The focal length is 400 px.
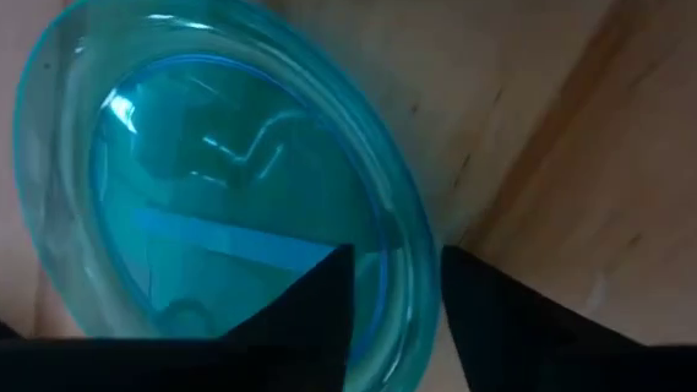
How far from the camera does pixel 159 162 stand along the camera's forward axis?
0.424ft

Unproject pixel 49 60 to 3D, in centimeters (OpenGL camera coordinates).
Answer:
(-9.6, 4.4, -13.1)

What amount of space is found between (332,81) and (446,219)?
4.4cm

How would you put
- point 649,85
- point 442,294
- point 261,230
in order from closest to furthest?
point 649,85, point 442,294, point 261,230

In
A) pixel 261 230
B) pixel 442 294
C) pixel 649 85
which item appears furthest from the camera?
pixel 261 230

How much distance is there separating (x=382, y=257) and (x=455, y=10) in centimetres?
6.2

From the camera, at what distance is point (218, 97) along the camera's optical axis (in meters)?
0.112

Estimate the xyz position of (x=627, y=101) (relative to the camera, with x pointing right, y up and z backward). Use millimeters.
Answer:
(56, 19, -77)

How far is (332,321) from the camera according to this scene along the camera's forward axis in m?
0.069

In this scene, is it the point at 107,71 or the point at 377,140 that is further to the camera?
the point at 107,71

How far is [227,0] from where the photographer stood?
0.099 metres

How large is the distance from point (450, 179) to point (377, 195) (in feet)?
0.061

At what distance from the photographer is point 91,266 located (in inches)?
6.33

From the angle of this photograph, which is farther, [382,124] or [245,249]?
[245,249]

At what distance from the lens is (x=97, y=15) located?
118 millimetres

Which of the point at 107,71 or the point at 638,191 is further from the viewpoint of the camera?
the point at 107,71

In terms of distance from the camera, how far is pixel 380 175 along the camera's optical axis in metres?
0.099

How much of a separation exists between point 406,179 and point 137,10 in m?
0.087

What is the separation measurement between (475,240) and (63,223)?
156mm

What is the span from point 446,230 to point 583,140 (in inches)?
1.46

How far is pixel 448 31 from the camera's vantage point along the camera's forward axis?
84 millimetres

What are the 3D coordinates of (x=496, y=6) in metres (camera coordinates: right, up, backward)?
(0.030, 0.039, -0.080)

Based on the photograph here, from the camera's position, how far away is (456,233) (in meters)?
0.099
